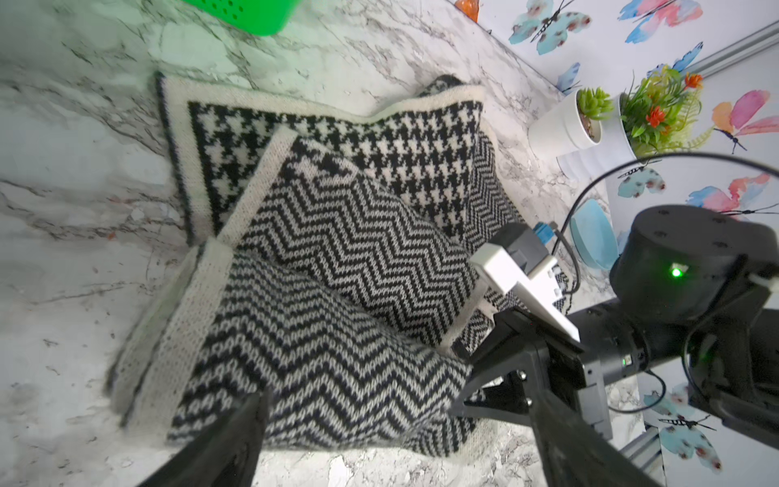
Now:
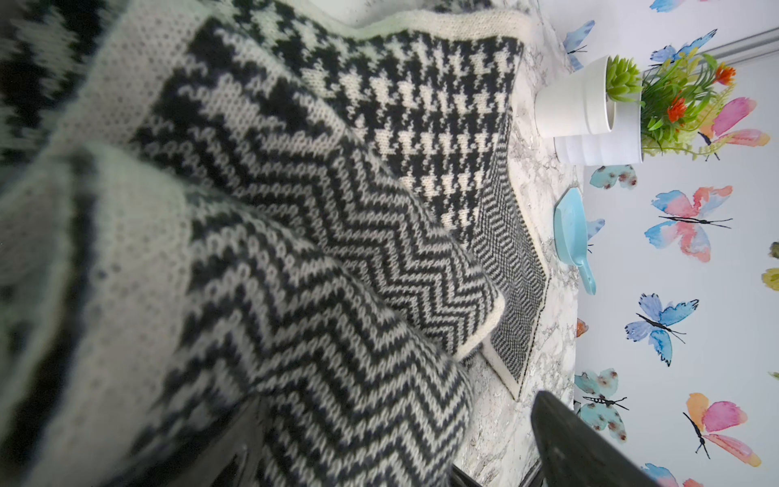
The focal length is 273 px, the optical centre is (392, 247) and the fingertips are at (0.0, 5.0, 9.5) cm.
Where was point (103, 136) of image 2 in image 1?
[261, 188]
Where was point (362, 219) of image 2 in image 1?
[373, 215]
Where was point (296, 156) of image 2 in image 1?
[335, 186]
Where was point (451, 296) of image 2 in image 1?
[439, 265]
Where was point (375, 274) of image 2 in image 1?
[385, 250]
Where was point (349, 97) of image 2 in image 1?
[365, 153]
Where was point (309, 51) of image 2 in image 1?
[343, 135]
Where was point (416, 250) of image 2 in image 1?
[407, 233]
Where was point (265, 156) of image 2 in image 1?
[321, 189]
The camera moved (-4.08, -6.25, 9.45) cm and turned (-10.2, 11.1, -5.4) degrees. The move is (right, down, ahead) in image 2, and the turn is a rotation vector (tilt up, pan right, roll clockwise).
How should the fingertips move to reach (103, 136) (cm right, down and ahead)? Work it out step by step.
Match in image 1: (261, 188)
Lens distortion: small
With the camera's turn undone = (261, 188) rotated by (10.2, -11.1, 5.4) degrees = (186, 105)
Parallax in x = 186 − 103 = 83 px
Pixels from centre = 186 − 392 = -206 px
Depth = (focal length × move right − pixels from centre × move ahead) ÷ parallax = (273 × (-4.08) − (-206) × 9.45) ÷ 83 = (-1113.84 − (-1946.7)) ÷ 83 = 832.86 ÷ 83 = 10.0 cm
Right of the camera ≈ -10.6 cm
Down from the camera ≈ -3.9 cm
From the fingertips = (right, down, depth) − fingertips = (-10.6, -3.9, 10.0) − (0.0, 5.0, 9.5) = (-10.6, -8.9, 0.5) cm
Between the fingers? no
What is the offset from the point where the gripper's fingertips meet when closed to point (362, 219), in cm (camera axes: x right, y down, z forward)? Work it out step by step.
Match in image 1: (373, 215)
Lens distortion: small
With the camera's turn undone = (373, 215) rotated by (10.2, -11.1, 5.4) degrees = (322, 158)
Parallax in y = 158 − 219 = -61 px
Pixels from centre = 158 − 247 = -89 px
Depth = (focal length × move down − pixels from centre × move ahead) ÷ parallax = (273 × (-6.25) − (-89) × 9.45) ÷ (-61) = (-1706.25 − (-841.05)) ÷ (-61) = -865.2 ÷ (-61) = 14.2 cm
Right of the camera = (x − centre x) × depth ÷ focal length = (362 − 392) × 14.2 ÷ 273 = -1.6 cm
Down from the camera = (y − centre y) × depth ÷ focal length = (219 − 247) × 14.2 ÷ 273 = -1.5 cm
From the fingertips = (right, down, depth) − fingertips = (-1.6, -1.5, 14.2) − (0.0, 5.0, 9.5) = (-1.6, -6.5, 4.7) cm
Between the fingers? no
